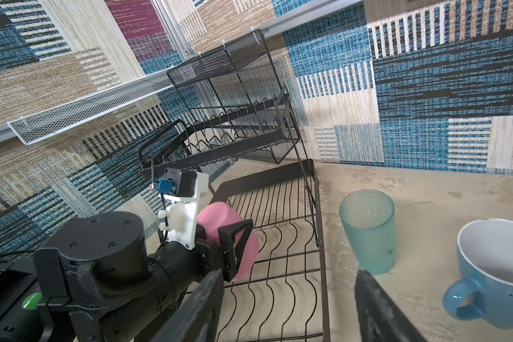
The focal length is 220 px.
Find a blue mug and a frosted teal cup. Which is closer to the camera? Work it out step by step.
Blue mug: at (511, 262), depth ≈ 27.7 cm
Frosted teal cup: at (367, 207), depth ≈ 37.0 cm
Compare the depths: 27.7 < 37.0
Closer to the camera: blue mug
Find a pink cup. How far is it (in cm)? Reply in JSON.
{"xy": [217, 216], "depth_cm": 34.4}
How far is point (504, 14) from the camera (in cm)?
35.4
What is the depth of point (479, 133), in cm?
45.7
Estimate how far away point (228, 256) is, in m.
0.293
